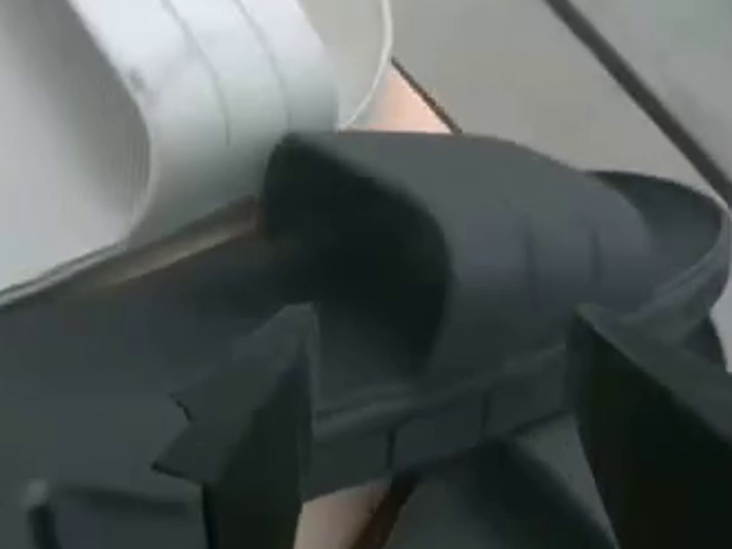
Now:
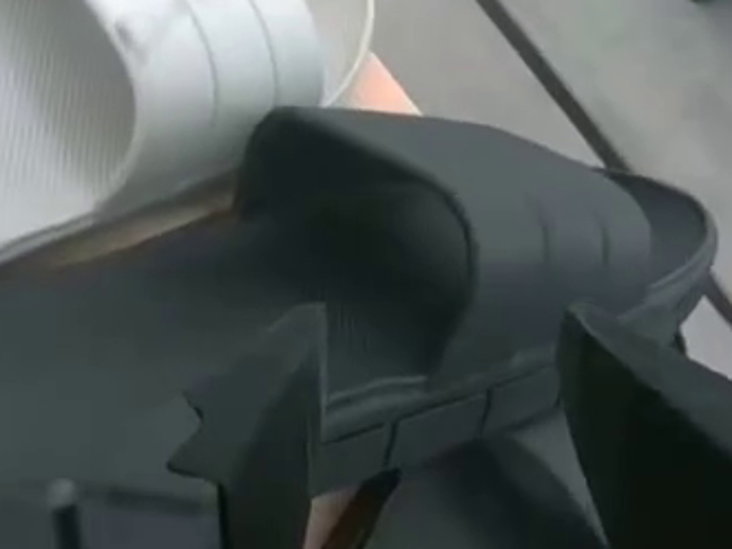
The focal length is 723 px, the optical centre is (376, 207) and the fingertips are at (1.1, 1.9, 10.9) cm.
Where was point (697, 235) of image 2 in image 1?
[711, 235]
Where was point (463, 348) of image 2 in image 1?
[446, 357]
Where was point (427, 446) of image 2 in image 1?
[430, 448]
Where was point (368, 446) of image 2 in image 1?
[369, 447]
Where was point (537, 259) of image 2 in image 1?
[519, 267]
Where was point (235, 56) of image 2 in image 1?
[244, 90]
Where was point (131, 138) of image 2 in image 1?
[149, 172]
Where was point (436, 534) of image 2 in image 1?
[454, 535]
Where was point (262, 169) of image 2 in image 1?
[278, 192]
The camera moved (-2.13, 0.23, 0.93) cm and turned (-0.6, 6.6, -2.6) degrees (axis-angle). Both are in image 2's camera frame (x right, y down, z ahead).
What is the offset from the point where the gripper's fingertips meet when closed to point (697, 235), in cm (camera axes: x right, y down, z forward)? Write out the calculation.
Same point in image 1: (711, 235)
Lens distortion: small
With the camera's turn undone = (711, 235) rotated by (0.6, -6.6, 2.6) degrees = (613, 239)
Shift in x = 613 - 697 = -84 px
Pixels from centre = 613 - 376 = 237 px
Depth = (focal length × move right - pixels from centre × move ahead) / shift = (723 × (-2.13) - 237 × 0.93) / (-84) = (-1539.99 - 220.41) / (-84) = -1760.4 / (-84) = 21.0 cm
Right of the camera = (x - centre x) × depth / focal length = (697 - 376) × 21.0 / 723 = 9.3 cm
Down from the camera = (y - centre y) × depth / focal length = (235 - 207) × 21.0 / 723 = 0.8 cm
Offset = (right, down, depth) - fingertips = (9.3, 0.8, 21.0) - (1.1, 1.9, 10.9) = (8.2, -1.1, 10.1) cm
Between the fingers? no
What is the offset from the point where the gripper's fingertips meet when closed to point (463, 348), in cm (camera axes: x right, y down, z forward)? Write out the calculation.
Same point in image 1: (446, 357)
Lens distortion: small
With the camera's turn undone = (446, 357) rotated by (0.6, -6.6, 2.6) degrees = (356, 350)
Shift in x = 356 - 463 = -107 px
Pixels from centre = 356 - 376 = -20 px
Depth = (focal length × move right - pixels from centre × move ahead) / shift = (723 × (-2.13) - (-20) × 0.93) / (-107) = (-1539.99 - (-18.6)) / (-107) = -1521.39 / (-107) = 14.2 cm
Right of the camera = (x - centre x) × depth / focal length = (463 - 376) × 14.2 / 723 = 1.7 cm
Down from the camera = (y - centre y) × depth / focal length = (348 - 207) × 14.2 / 723 = 2.8 cm
Offset = (right, down, depth) - fingertips = (1.7, 2.8, 14.2) - (1.1, 1.9, 10.9) = (0.6, 0.9, 3.3) cm
Between the fingers? no
